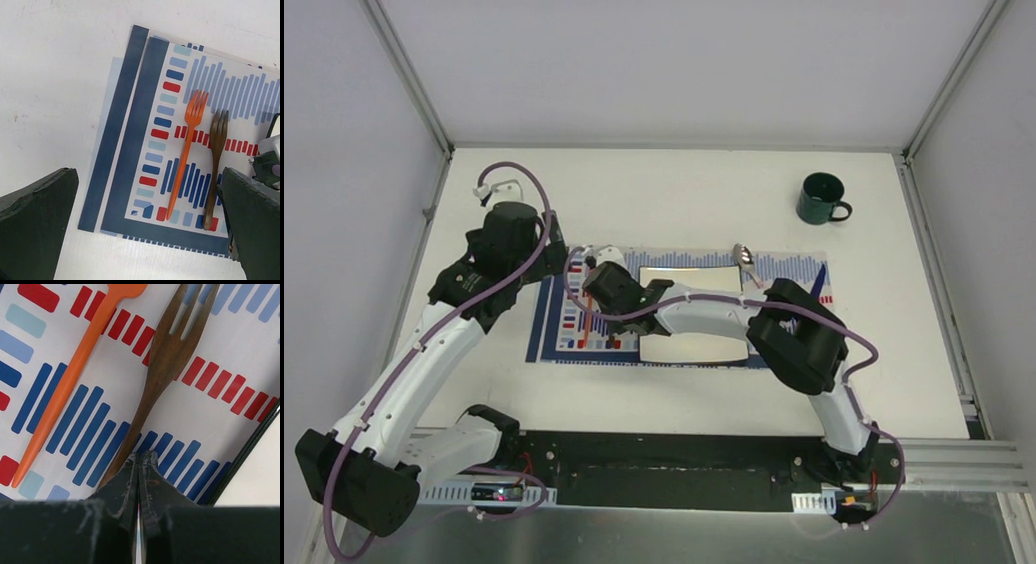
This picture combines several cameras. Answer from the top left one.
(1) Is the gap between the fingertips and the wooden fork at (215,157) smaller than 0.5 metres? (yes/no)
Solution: yes
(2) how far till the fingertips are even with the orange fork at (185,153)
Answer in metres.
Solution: 0.124
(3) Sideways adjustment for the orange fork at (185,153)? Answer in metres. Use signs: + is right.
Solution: 0.048
